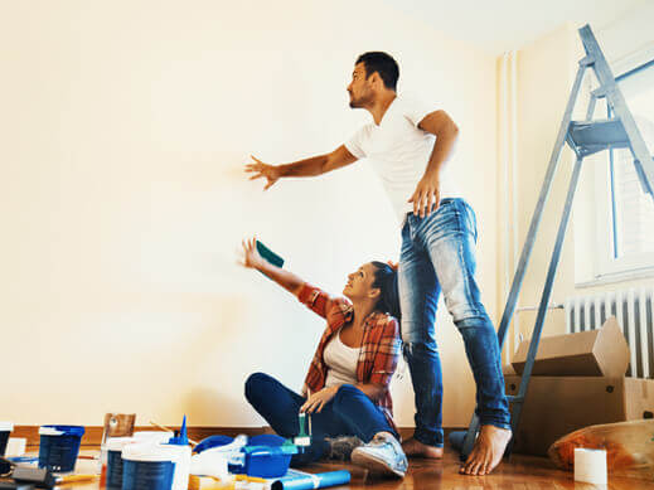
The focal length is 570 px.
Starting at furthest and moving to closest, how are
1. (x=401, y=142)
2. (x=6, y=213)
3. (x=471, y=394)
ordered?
(x=471, y=394)
(x=401, y=142)
(x=6, y=213)

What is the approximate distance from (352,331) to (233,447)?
3.02 feet

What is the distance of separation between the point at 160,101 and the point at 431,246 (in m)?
1.24

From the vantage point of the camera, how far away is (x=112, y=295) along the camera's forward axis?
2.08 m

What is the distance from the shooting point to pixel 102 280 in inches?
81.4

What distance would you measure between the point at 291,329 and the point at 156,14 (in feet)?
4.79

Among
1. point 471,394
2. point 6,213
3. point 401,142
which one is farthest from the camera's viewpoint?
point 471,394

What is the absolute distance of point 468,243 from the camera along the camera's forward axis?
2.08 metres

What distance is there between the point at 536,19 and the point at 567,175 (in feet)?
3.08

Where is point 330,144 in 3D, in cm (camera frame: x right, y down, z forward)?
(1, -49, 278)

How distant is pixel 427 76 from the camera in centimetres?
331

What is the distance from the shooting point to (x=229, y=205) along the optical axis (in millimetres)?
2421

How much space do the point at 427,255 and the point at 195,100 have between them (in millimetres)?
1166

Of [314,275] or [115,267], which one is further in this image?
[314,275]

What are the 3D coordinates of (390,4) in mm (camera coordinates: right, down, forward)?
(341, -1324, 3213)

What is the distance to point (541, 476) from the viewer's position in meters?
1.77

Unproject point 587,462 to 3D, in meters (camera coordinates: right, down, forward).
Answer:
(0.73, 0.61, 1.65)

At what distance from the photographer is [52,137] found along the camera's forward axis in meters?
2.05

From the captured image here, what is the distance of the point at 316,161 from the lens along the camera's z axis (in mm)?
2568

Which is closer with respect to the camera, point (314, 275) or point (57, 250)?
point (57, 250)

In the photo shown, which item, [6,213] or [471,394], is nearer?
[6,213]

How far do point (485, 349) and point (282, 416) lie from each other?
0.74 meters

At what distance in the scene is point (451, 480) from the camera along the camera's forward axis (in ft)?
5.23
